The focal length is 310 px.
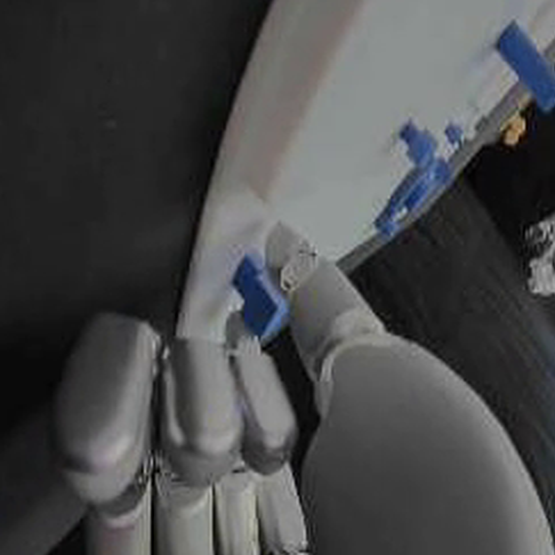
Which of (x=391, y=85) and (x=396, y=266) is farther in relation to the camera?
(x=396, y=266)

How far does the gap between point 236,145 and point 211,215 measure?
2.2cm

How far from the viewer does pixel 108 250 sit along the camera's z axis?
0.255 ft

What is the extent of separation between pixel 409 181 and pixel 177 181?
22.6 cm

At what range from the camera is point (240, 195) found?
0.103 m

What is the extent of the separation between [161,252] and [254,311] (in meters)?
0.044

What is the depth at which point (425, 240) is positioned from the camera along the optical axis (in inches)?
57.91

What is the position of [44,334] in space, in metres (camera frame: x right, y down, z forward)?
(-0.065, 0.008, 0.072)

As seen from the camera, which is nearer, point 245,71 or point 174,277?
point 245,71

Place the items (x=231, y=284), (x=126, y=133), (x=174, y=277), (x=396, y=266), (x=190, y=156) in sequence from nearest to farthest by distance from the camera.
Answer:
(x=126, y=133) < (x=190, y=156) < (x=174, y=277) < (x=231, y=284) < (x=396, y=266)

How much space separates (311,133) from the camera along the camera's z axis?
0.079 meters

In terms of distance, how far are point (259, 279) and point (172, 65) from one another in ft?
0.248

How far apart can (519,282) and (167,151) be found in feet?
8.784

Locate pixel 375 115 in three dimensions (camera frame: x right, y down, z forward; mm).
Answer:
(31, -45, 98)

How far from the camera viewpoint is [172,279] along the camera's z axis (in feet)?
0.372

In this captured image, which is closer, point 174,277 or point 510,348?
point 174,277

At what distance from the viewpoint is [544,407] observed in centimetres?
131.6

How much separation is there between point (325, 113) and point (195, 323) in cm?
9.8

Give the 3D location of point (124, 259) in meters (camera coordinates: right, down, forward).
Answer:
(-0.044, -0.006, 0.085)

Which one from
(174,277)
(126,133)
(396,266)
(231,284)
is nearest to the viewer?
(126,133)

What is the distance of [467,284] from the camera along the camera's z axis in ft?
4.828

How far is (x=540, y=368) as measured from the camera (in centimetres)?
150.5

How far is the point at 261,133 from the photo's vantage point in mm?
80
